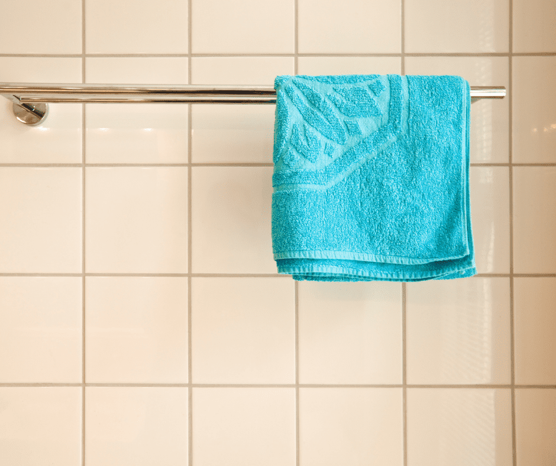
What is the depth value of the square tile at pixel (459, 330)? 81.8 centimetres
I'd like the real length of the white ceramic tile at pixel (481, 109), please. 17.2 centimetres
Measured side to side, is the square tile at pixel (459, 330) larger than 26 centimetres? no
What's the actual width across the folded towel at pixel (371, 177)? 25.9 centimetres
